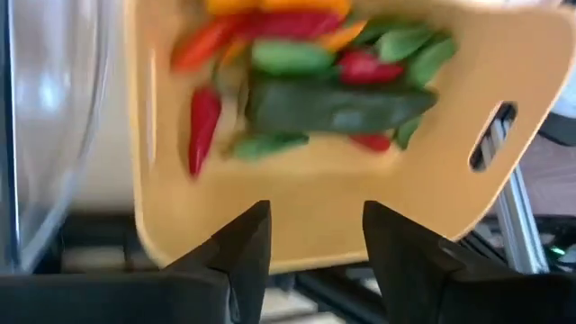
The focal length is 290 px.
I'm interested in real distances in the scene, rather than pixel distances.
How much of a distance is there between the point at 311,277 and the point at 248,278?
0.121 meters

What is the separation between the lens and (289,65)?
15.3 centimetres

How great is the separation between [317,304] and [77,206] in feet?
0.537

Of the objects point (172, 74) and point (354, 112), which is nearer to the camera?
point (172, 74)

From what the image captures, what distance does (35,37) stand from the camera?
0.442ft

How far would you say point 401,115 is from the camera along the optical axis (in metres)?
0.186

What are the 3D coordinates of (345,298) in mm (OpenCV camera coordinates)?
(34, 83, 181)

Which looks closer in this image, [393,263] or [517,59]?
[393,263]

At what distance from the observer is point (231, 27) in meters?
0.145

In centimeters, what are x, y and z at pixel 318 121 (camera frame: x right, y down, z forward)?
(1.6, -2.5, 16.8)

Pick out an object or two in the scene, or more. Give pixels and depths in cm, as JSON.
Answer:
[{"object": "yellow basket", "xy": [297, 193], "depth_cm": 20.3}]

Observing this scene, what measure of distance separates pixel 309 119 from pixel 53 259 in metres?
0.174

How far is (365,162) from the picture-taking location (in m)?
0.238

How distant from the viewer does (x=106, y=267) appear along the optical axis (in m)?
0.201

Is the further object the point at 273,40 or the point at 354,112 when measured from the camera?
the point at 354,112

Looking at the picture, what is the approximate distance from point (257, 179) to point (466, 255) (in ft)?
0.493

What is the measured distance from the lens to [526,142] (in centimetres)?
16.8

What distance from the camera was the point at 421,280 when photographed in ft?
0.222
